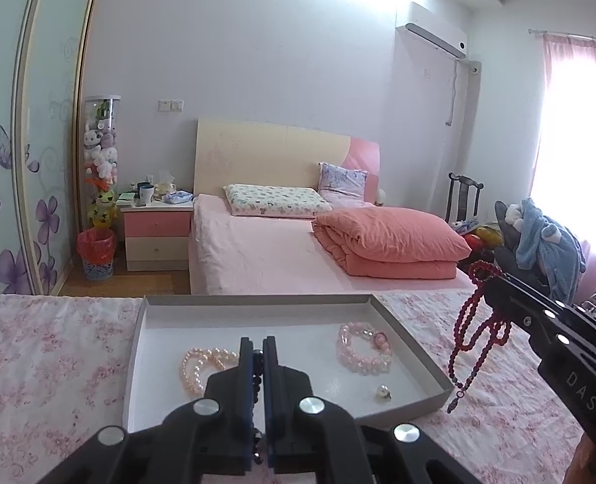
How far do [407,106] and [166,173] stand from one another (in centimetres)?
215.7

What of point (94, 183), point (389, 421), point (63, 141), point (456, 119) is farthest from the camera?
point (456, 119)

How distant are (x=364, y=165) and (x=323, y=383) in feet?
7.743

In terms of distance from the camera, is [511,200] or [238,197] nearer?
[238,197]

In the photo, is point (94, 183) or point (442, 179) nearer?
point (94, 183)

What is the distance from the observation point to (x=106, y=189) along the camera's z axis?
5.680ft

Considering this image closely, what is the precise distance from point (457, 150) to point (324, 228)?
7.402 ft

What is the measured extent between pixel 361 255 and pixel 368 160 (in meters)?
1.447

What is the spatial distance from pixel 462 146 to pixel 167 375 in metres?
3.462

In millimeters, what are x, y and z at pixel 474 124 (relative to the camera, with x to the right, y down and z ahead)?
(1896, -1270, 2690)

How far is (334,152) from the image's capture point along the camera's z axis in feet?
7.726

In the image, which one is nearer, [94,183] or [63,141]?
[63,141]

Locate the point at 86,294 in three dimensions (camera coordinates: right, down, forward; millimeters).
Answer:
(-1248, 289, 1483)

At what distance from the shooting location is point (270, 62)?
1.999 m

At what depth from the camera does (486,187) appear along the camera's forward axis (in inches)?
103.47

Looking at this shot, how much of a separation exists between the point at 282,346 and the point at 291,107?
2163 mm

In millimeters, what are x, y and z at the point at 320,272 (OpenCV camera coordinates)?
(98, 128, 1301)

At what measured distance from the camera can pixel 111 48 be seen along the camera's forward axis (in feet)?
5.045

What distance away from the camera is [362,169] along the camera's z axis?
246.3 centimetres

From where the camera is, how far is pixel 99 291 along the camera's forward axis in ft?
5.073

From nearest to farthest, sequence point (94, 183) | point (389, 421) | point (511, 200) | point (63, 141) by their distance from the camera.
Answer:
point (389, 421), point (63, 141), point (94, 183), point (511, 200)

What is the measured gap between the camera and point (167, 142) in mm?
1957

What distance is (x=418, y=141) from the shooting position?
2699 mm
